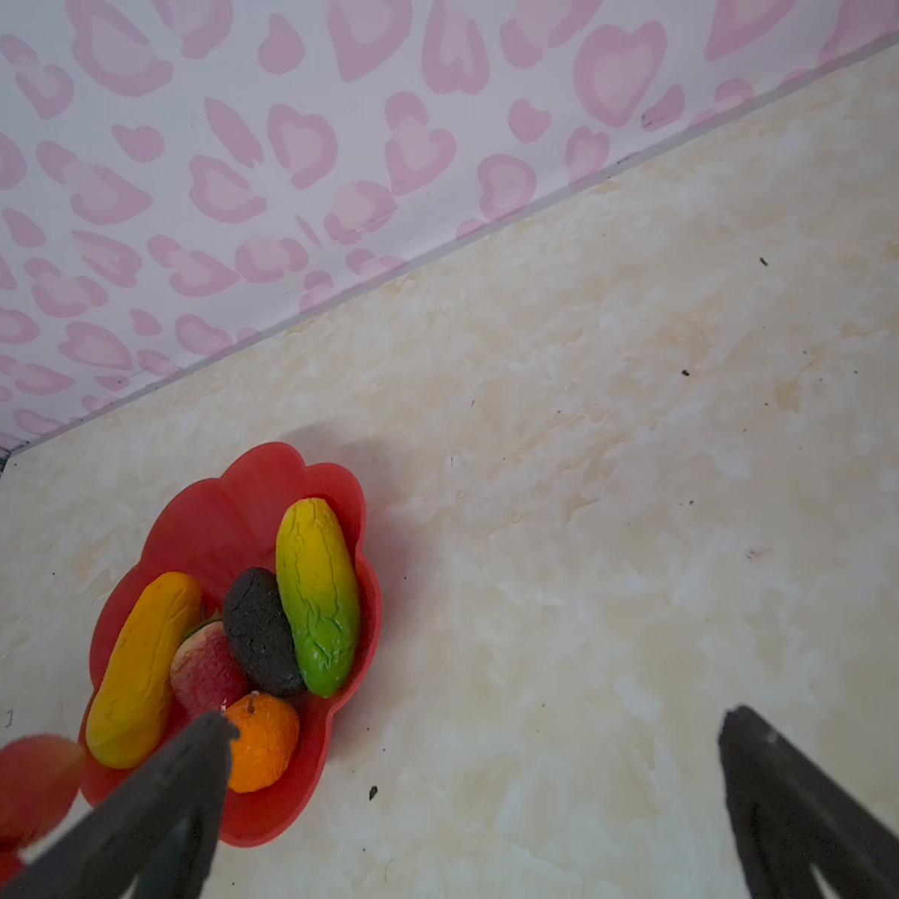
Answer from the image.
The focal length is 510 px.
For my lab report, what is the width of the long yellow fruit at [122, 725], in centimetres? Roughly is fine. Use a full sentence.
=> The span of the long yellow fruit at [122, 725] from edge to edge is 4 cm.
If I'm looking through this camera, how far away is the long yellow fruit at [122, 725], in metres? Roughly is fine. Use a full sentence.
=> The depth of the long yellow fruit at [122, 725] is 0.32 m.
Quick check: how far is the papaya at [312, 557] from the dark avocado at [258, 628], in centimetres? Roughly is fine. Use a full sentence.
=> The 3D distance between the papaya at [312, 557] and the dark avocado at [258, 628] comes to 6 cm.
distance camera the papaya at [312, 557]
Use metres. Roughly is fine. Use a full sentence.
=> The papaya at [312, 557] appears at a camera distance of 0.33 m.
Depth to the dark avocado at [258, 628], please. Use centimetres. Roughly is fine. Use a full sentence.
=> Along the camera's viewing axis, the dark avocado at [258, 628] is 33 cm out.
